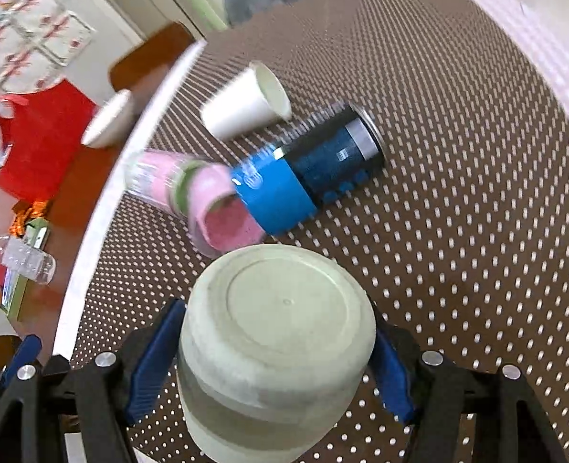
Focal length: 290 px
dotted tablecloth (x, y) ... 483,241
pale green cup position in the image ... 278,337
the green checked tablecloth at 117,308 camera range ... green checked tablecloth not visible
